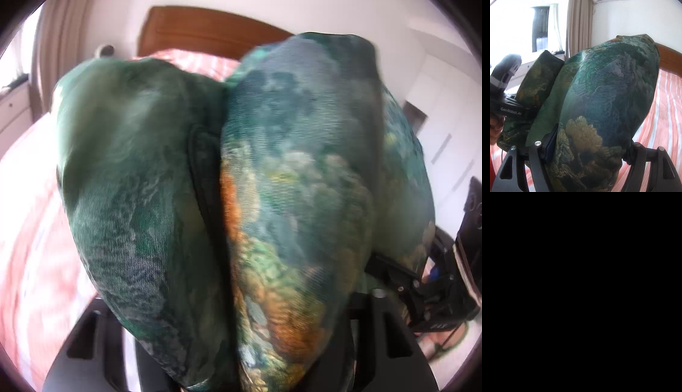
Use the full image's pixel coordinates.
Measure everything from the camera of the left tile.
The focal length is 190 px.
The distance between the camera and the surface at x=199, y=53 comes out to 41.0 inches.
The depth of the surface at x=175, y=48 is 40.6 inches.
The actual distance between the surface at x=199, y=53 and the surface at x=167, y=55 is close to 9.3 inches.
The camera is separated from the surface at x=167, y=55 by 38.8 inches.
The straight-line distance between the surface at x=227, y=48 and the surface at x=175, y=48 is 16.0 inches.
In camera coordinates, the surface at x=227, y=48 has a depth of 43.2 inches.
